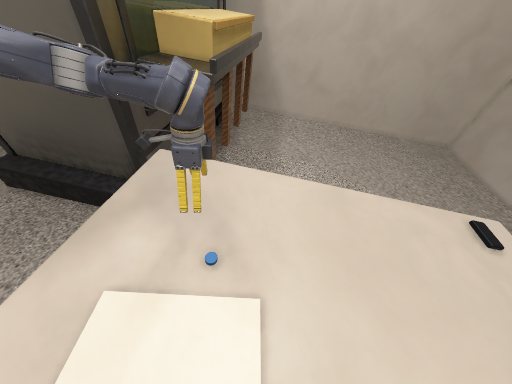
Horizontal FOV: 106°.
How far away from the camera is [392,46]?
2.444 metres

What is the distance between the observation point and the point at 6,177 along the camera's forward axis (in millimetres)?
1457

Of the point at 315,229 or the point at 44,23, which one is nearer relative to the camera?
the point at 315,229

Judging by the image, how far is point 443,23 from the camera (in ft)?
7.329

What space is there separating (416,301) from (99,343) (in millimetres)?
758

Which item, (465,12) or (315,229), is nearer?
(315,229)

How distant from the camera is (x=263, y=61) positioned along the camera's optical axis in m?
2.795

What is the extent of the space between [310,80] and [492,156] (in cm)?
253.6

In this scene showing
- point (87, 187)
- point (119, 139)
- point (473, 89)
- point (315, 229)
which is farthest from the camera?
point (473, 89)

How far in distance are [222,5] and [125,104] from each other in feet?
6.069

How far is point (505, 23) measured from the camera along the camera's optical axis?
215.2 centimetres

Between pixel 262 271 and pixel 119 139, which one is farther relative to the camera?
pixel 119 139

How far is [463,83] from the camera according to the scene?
8.422ft

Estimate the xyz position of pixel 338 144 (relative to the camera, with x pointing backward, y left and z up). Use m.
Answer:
(-2.761, -1.171, 0.674)

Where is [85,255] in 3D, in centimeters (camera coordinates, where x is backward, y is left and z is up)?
(-50.4, 44.2, -16.4)

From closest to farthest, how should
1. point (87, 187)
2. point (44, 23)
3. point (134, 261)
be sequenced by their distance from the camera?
point (134, 261), point (44, 23), point (87, 187)

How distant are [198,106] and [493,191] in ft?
11.960

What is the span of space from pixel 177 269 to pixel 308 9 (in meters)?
3.147

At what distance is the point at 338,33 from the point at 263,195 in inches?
111.22

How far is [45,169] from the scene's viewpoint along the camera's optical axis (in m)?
1.434

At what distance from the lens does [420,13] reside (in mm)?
2213

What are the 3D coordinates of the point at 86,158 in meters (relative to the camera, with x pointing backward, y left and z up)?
(-1.380, 1.203, 0.238)

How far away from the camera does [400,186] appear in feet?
7.332
